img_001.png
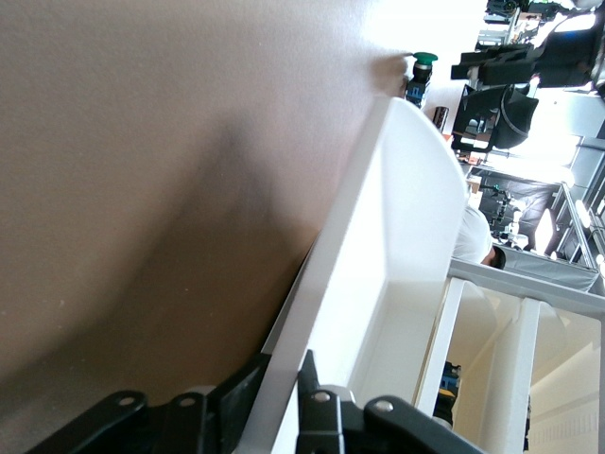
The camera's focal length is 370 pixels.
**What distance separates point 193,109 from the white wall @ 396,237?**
0.191 m

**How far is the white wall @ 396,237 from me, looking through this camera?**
0.308 m

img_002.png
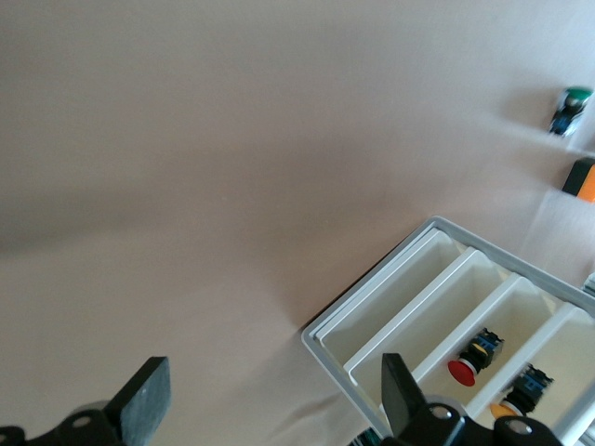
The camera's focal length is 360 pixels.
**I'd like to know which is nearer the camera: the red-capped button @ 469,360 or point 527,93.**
the red-capped button @ 469,360

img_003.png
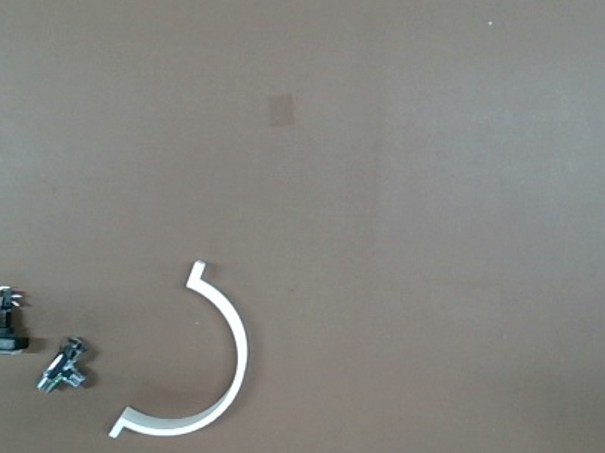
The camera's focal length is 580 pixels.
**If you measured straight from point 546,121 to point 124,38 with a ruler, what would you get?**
0.413 m

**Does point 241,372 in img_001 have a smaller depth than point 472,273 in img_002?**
yes

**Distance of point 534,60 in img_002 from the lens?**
0.514 m

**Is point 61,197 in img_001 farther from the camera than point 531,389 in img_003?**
no

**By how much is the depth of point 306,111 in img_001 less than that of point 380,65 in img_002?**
0.072 m

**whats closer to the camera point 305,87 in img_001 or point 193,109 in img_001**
point 193,109 in img_001

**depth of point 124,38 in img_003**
0.553 m

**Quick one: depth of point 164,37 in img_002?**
0.262 m

